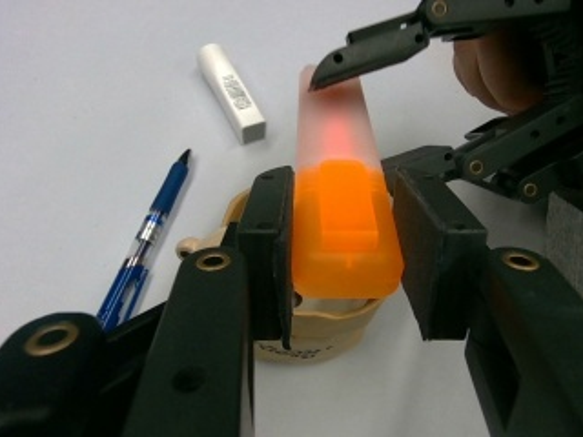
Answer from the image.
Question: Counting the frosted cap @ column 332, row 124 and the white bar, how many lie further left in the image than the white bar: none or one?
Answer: None

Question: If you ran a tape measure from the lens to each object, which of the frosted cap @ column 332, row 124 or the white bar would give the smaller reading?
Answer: The frosted cap

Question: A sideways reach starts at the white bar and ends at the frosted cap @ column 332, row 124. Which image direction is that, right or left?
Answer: Right

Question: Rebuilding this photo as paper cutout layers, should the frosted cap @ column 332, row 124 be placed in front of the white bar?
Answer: Yes

